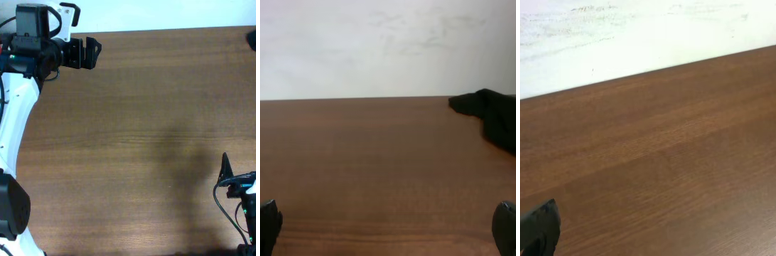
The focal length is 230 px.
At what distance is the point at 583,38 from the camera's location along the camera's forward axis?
0.315m

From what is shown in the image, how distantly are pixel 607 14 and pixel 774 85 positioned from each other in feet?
1.175

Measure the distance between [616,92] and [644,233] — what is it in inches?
8.96

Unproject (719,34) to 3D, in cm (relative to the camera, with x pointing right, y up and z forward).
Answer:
(13.0, 16.9, 40.5)

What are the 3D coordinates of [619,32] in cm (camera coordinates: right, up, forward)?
(-3.9, 13.3, 32.5)

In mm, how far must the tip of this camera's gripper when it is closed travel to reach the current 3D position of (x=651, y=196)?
250

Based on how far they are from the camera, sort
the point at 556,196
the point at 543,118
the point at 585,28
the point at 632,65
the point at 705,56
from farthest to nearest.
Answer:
1. the point at 705,56
2. the point at 632,65
3. the point at 543,118
4. the point at 556,196
5. the point at 585,28

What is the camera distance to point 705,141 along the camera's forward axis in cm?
38.3

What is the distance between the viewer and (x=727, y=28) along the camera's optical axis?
399mm

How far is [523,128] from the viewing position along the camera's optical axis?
0.360 m

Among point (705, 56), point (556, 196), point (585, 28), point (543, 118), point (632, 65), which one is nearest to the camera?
point (585, 28)

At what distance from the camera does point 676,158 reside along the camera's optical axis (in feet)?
1.197

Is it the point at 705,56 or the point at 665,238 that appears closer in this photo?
the point at 665,238

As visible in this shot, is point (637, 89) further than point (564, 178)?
Yes

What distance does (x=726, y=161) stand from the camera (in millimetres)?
372

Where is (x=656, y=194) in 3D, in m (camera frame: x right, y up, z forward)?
(0.014, -0.097, 0.338)

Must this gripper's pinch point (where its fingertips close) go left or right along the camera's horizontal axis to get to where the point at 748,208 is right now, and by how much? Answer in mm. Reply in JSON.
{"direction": "right", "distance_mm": 147}

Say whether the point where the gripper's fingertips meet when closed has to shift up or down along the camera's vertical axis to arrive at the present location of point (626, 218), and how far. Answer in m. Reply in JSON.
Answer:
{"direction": "down", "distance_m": 0.090}

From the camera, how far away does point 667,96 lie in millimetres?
413

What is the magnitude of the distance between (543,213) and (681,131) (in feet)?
1.027

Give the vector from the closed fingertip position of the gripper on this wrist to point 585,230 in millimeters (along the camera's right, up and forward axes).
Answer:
(-90, -99, 216)

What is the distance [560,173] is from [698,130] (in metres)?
0.223

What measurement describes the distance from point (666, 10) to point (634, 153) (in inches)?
8.33

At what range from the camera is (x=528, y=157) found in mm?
343

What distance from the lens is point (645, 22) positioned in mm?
325

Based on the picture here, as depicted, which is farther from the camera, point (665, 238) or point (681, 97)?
point (681, 97)

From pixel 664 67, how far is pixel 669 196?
238 mm
